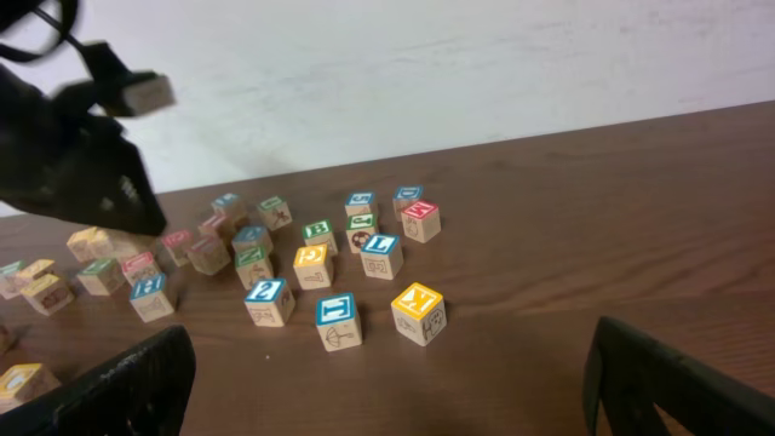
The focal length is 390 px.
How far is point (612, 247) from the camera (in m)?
0.355
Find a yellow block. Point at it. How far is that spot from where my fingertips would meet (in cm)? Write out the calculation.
Where the fingertips would meet: at (382, 360), depth ≈ 9.5 cm
Yellow block: at (418, 298), depth ≈ 30.1 cm
Ahead = object depth - fingertip depth = 30.1 - 9.5 = 20.6 cm
Right of the fingertips ≈ 2.7 cm
Down from the fingertips ≈ 2.8 cm
Total distance = √(ahead² + right² + down²) = √(20.6² + 2.7² + 2.8²) = 21.0 cm
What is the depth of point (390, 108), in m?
0.582
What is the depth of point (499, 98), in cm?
56.9
